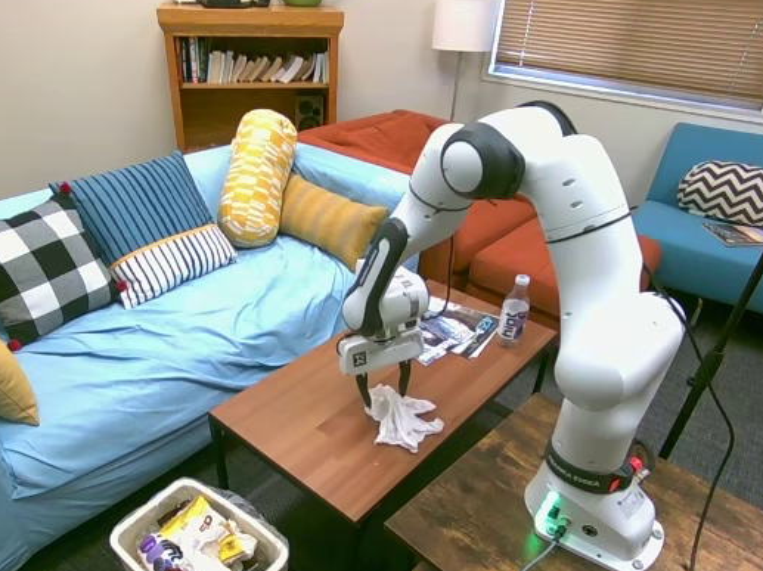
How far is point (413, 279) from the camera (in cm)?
114.3
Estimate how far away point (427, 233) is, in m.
0.976
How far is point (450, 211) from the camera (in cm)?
94.8
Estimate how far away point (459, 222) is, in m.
0.978
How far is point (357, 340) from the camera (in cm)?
125.9
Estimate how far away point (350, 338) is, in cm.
125.6
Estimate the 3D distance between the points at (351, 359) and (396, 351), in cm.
10.7
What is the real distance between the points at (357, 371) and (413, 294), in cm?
23.3
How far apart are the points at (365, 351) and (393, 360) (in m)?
0.075
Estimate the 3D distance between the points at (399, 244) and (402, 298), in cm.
15.5
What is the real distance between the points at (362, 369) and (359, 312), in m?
0.216
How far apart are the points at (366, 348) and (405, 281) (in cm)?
19.6
